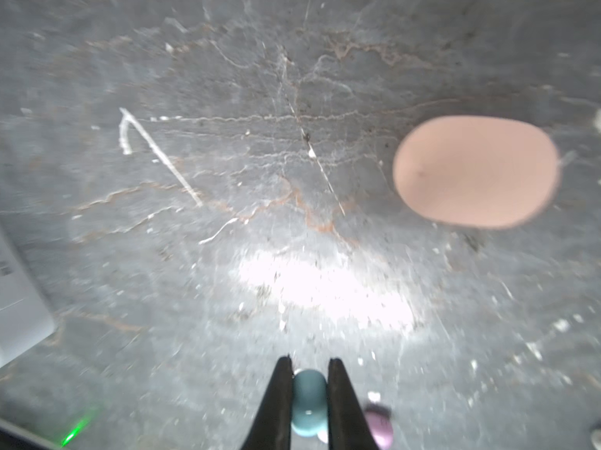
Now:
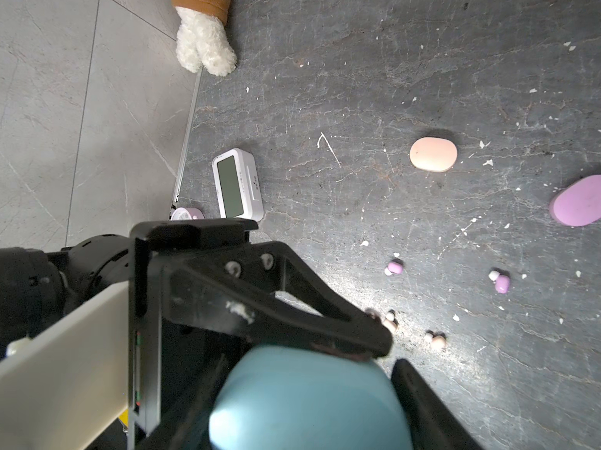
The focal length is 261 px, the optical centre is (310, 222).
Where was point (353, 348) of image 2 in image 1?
moved
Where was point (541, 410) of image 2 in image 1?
out of view
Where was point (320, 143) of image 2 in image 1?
[129, 140]
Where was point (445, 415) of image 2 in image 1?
on the gripper
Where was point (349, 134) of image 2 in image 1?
[203, 108]
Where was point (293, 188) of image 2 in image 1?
[100, 262]
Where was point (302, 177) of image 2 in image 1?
[113, 233]
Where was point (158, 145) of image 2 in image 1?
out of view
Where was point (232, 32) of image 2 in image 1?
out of view
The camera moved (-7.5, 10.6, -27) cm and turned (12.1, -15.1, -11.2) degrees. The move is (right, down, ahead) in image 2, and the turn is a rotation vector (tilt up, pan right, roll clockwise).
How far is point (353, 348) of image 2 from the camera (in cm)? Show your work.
Same point in image 1: it moved, so can't triangulate
Estimated depth ~ 8.3 cm
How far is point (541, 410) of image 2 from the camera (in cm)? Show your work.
Same point in image 1: out of view, so can't triangulate
Estimated depth ~ 32.4 cm
